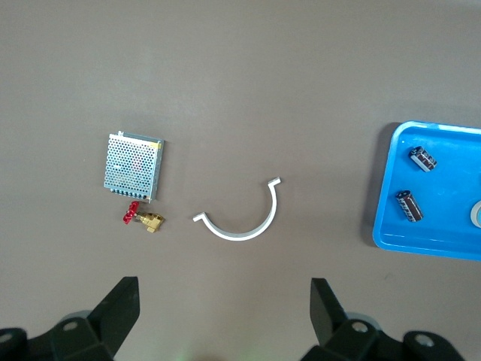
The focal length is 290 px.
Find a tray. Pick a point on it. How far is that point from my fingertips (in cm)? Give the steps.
Where the fingertips would meet: at (224, 293), depth ≈ 16.4 cm
Tray: at (446, 192), depth ≈ 60.3 cm
Ahead = object depth - fingertip depth = 60.3 - 16.4 = 43.9 cm
Right of the fingertips ≈ 43.6 cm
Down from the fingertips ≈ -4.5 cm
Straight-line distance = √(ahead² + right² + down²) = √(43.9² + 43.6² + (-4.5)²) = 62.0 cm
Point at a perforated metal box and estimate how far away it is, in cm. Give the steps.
Pixel: (134, 156)
Edges: (128, 195), (137, 134)
Size in pixels = √((137 - 128)² + (195 - 134)²) = 62 px
True size ≈ 12.5 cm
Depth = focal length × true size / size in pixels = 290 × 12.5 / 62 = 58.5 cm
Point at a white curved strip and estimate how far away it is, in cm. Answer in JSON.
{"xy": [252, 233], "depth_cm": 61.1}
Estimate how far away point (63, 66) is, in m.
0.58
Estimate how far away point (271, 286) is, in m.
0.65
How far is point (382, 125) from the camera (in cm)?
58.5
